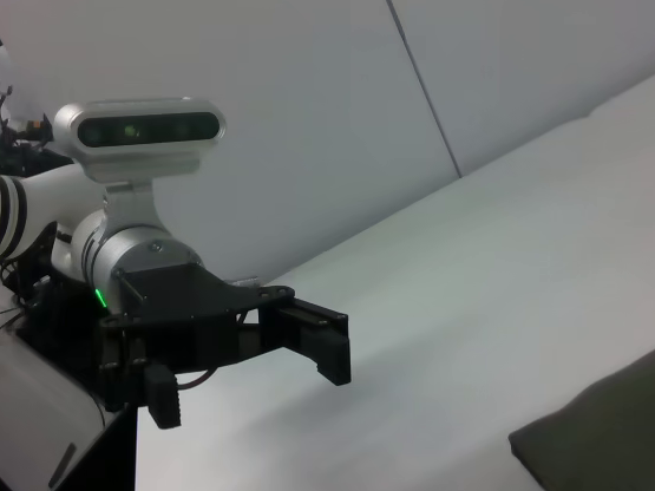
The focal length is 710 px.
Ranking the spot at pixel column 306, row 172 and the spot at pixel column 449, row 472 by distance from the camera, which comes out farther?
The spot at pixel column 306, row 172 is the farther one.
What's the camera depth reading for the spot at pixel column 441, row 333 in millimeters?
Approximately 554 millimetres.
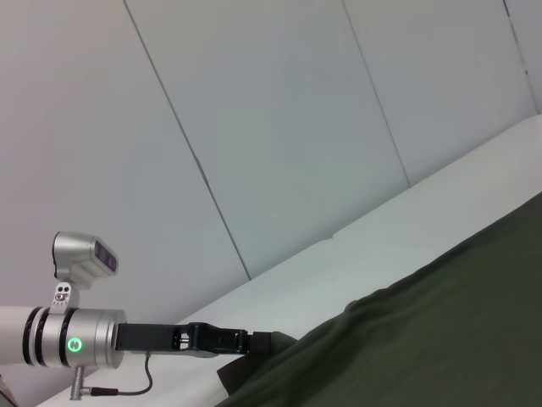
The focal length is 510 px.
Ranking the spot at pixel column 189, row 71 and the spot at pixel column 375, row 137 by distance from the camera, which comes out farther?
The spot at pixel column 375, row 137 is the farther one.
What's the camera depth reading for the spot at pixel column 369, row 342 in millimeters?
Approximately 500 millimetres.
